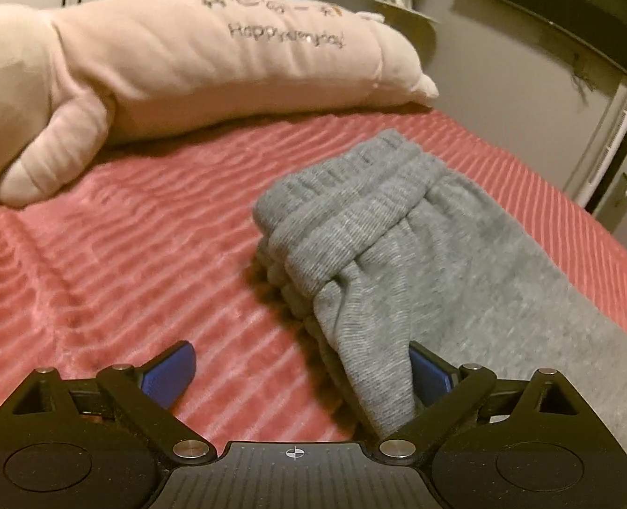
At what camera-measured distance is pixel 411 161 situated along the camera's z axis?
0.22 meters

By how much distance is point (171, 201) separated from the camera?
223mm

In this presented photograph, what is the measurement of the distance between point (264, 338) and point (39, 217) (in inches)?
6.99

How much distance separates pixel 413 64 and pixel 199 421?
0.47 metres

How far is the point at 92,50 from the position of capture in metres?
0.18

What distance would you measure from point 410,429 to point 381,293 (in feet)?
0.30

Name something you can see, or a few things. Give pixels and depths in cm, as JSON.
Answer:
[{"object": "red bedspread", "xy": [105, 258], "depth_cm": 17.5}, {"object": "waistband", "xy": [339, 215], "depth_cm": 16.5}, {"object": "grey pants", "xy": [455, 253], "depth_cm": 19.6}, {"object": "plush pillow", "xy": [180, 65], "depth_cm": 22.7}]

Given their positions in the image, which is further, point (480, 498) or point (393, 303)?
point (393, 303)

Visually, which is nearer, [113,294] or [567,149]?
[113,294]

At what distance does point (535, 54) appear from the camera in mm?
1274

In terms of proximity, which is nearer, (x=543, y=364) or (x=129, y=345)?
(x=129, y=345)

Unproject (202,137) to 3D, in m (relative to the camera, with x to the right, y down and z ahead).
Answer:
(-0.099, -0.106, 0.294)

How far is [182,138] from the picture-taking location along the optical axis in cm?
28.8

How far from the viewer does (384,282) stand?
0.521 feet

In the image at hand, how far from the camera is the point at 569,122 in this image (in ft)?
4.29

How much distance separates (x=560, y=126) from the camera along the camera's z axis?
134.5cm

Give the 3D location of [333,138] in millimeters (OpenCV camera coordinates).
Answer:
(21, -116, 341)

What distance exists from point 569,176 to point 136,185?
1.89 meters
